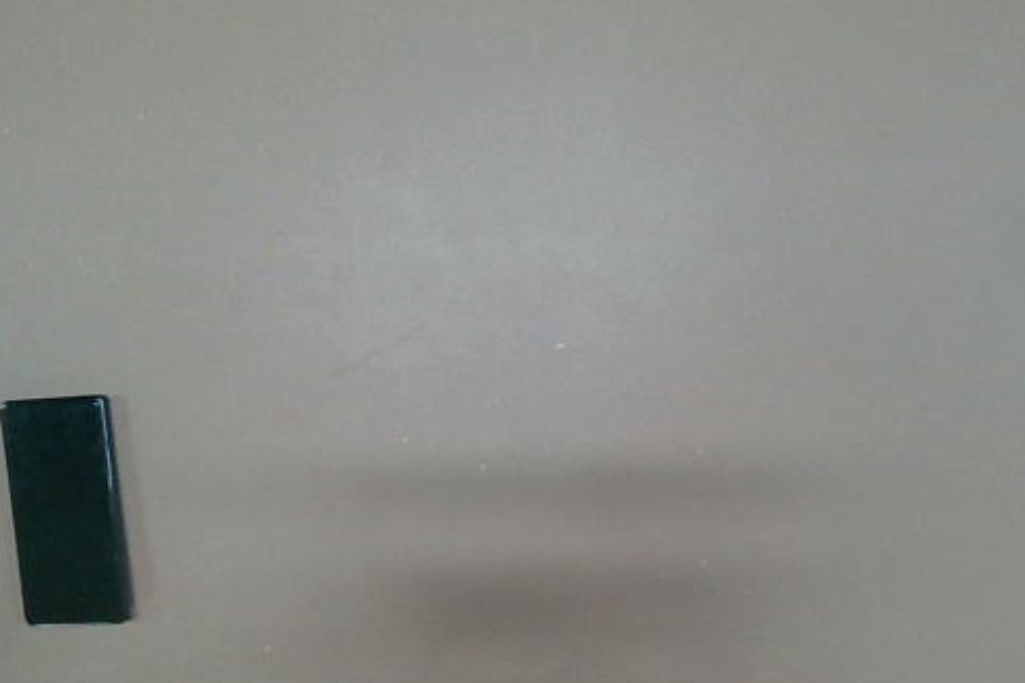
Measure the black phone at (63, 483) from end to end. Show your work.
Real size ≈ 15.4 cm
Edges: (53, 400), (80, 622)
Apparent size = √((80 − 53)² + (622 − 400)²) = 224 px
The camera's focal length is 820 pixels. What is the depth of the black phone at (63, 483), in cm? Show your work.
Depth = focal length × real size / apparent size = 820 × 15.4 / 224 = 56.4 cm
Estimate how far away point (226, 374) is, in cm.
54.3
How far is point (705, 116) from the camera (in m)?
0.51
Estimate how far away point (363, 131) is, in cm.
52.0
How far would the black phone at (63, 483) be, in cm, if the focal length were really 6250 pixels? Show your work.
Depth = focal length × real size / apparent size = 6250 × 15.4 / 224 = 429.7 cm
